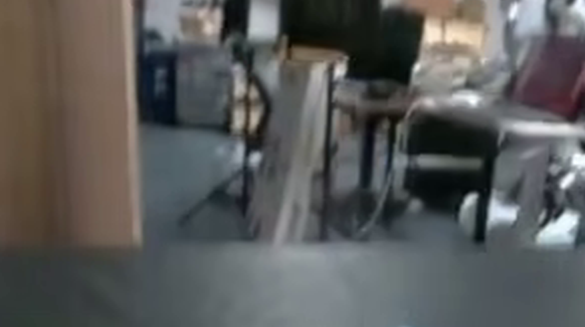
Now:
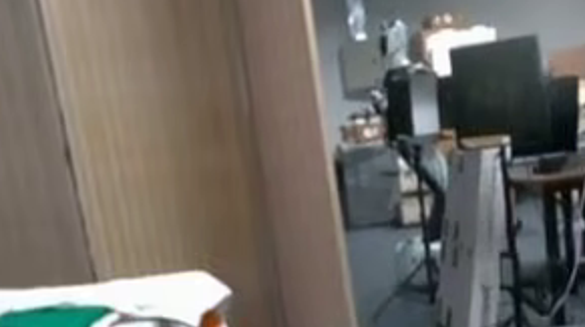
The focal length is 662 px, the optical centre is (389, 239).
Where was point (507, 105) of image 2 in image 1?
[344, 24]
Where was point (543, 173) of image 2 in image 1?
[370, 100]
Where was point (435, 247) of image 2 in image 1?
[254, 158]
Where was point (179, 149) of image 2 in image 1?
out of view
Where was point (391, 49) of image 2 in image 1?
out of view
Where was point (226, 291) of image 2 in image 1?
out of view
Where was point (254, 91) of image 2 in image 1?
out of view
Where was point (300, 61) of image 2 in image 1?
out of view
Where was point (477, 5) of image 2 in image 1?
out of view
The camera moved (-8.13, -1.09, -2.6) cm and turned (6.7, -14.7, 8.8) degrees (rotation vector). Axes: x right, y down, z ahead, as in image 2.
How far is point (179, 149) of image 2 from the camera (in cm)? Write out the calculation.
Match in image 1: out of view, so can't triangulate
Depth ≈ 181.8 cm
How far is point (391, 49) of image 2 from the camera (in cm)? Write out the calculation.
Match in image 1: out of view, so can't triangulate
Depth ≈ 390.2 cm
